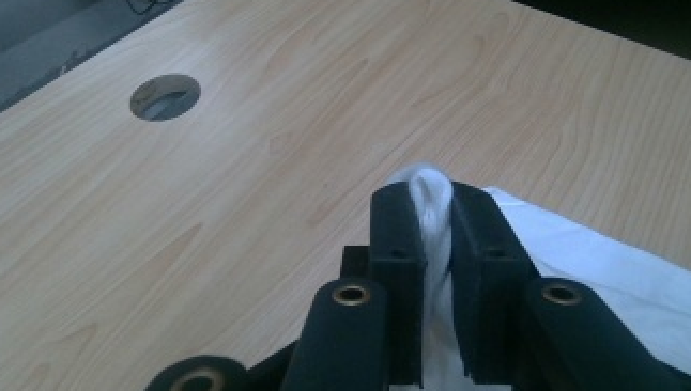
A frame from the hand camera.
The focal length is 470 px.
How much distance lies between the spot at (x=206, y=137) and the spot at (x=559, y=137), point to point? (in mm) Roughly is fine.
234mm

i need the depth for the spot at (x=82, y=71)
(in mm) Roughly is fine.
365mm

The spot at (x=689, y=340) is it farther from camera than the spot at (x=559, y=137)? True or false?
False

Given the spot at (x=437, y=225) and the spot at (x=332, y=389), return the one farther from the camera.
The spot at (x=437, y=225)

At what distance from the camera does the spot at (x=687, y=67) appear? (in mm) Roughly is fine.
330mm

